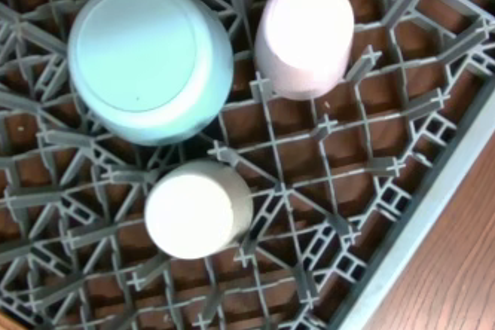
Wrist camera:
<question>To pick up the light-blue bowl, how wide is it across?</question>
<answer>11.2 cm.</answer>
